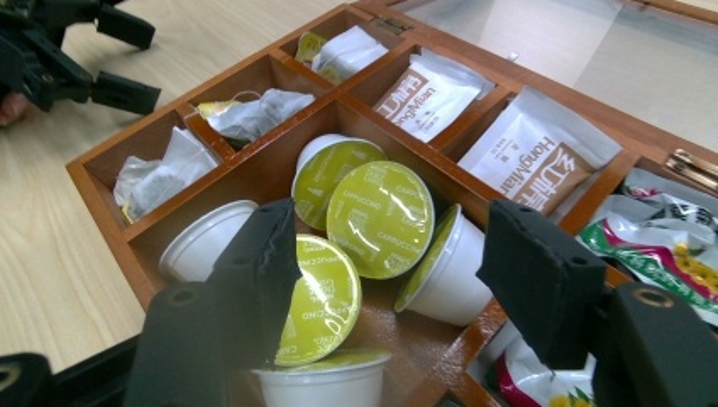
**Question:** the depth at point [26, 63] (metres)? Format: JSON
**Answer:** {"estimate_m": 0.226}

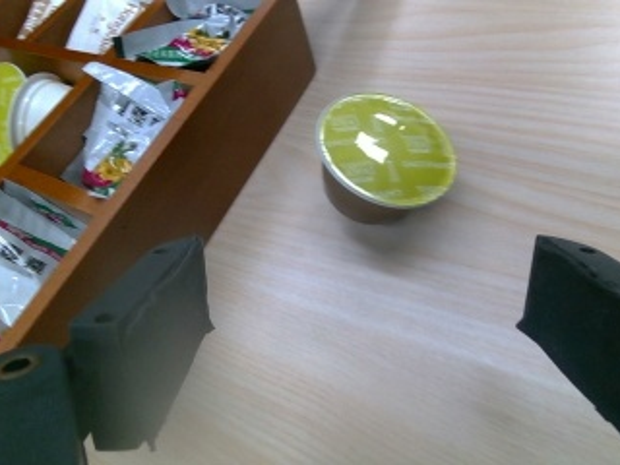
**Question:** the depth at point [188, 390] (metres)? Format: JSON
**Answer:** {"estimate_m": 0.163}

